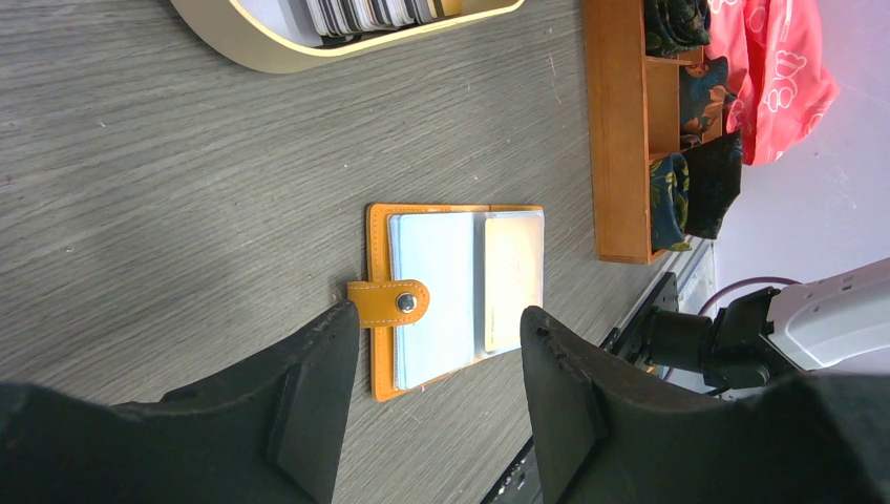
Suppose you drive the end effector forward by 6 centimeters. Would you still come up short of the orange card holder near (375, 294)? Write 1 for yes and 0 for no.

0

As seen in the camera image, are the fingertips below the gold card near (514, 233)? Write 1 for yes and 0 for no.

1

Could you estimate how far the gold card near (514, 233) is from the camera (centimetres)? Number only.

29.7

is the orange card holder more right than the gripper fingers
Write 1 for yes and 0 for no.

0

